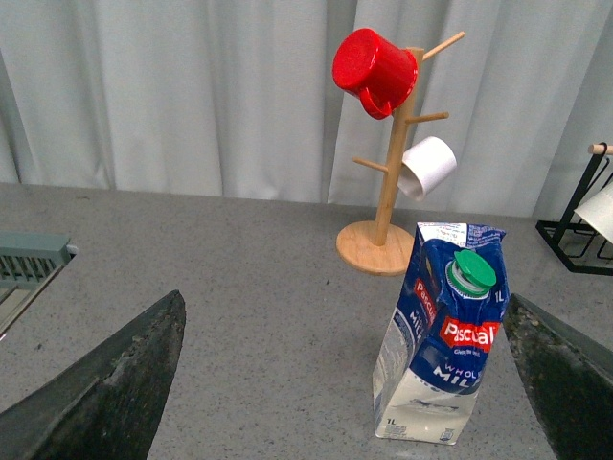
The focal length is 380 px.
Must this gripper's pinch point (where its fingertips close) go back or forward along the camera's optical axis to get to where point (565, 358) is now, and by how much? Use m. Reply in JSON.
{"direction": "back", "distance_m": 0.023}

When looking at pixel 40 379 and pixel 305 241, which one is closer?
pixel 40 379

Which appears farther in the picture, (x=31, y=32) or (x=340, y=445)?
(x=31, y=32)

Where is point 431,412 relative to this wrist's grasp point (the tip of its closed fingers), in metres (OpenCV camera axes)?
(0.095, 0.129, 0.217)

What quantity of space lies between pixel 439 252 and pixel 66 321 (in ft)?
1.422

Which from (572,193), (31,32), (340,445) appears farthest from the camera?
(572,193)

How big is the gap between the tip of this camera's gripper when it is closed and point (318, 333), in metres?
0.369

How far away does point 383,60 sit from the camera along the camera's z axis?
0.395 m

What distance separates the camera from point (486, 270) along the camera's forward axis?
25.9cm

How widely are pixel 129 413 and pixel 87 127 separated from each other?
0.737 m

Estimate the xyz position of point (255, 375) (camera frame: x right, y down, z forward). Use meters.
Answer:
(-0.054, 0.148, 0.405)

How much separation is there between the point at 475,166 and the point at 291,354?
1.562 feet

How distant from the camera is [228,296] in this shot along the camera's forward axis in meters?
0.503

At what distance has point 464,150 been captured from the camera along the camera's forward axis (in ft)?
2.168

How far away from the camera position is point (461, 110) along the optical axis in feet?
1.994

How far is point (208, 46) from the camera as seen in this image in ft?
1.931

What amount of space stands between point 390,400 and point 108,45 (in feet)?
2.081

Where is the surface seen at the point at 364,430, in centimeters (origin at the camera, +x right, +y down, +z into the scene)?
(5.5, 18.5, 36.2)

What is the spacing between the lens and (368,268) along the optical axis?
1.808 ft

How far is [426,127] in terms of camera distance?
62.5 cm

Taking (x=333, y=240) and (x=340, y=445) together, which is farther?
(x=333, y=240)

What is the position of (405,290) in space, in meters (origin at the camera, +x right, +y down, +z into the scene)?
(0.087, 0.048, 0.335)

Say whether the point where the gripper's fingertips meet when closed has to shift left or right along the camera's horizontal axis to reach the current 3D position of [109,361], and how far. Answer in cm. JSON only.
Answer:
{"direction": "left", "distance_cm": 4.7}

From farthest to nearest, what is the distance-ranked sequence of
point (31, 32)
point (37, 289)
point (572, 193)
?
point (572, 193) > point (31, 32) > point (37, 289)

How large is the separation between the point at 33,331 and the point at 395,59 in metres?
0.509

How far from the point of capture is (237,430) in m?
0.355

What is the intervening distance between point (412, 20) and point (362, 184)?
0.268 meters
